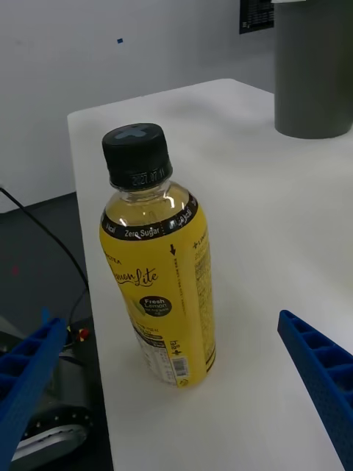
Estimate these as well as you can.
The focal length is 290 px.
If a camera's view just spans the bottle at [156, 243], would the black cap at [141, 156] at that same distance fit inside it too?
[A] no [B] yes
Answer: B
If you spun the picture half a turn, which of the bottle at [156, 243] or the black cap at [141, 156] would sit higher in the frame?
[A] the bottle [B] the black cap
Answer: A
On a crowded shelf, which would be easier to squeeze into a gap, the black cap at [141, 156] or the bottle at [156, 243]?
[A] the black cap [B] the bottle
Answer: A
